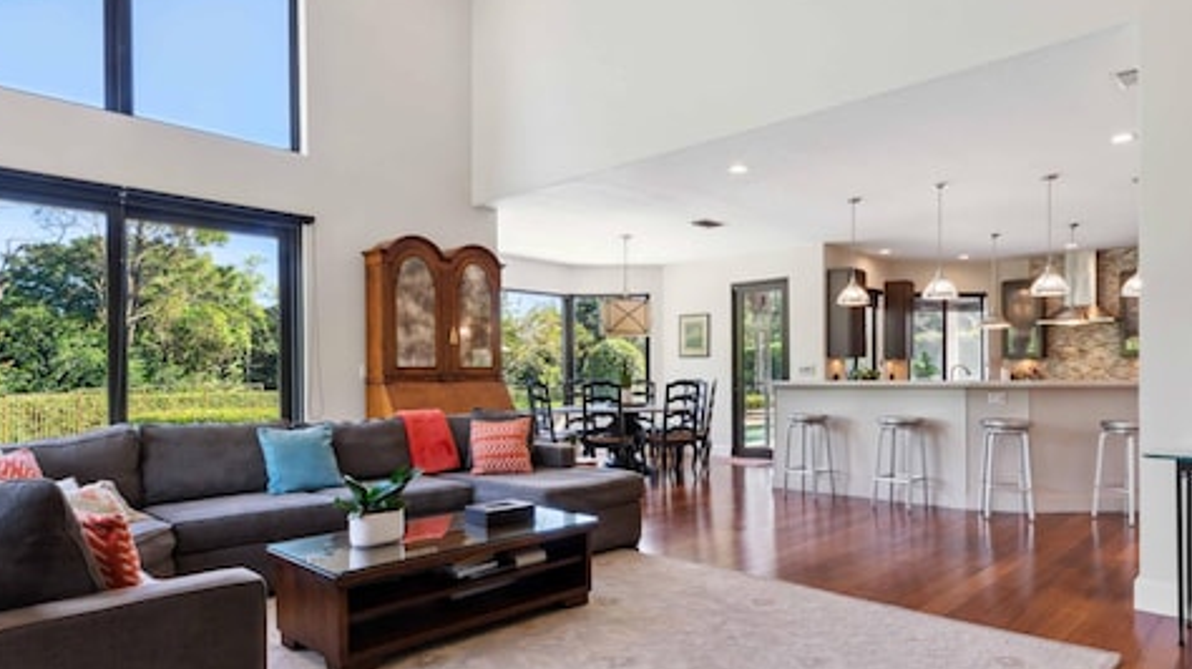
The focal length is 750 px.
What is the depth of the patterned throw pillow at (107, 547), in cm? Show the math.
Edge pixels: (101, 513), (124, 589)
Actual span ≈ 21.4 cm
Span in pixels = √((124 - 101)² + (589 - 513)²) = 79 px
Depth = focal length · actual span / span in pixels = 750 · 21.4 / 79 = 203.2 cm
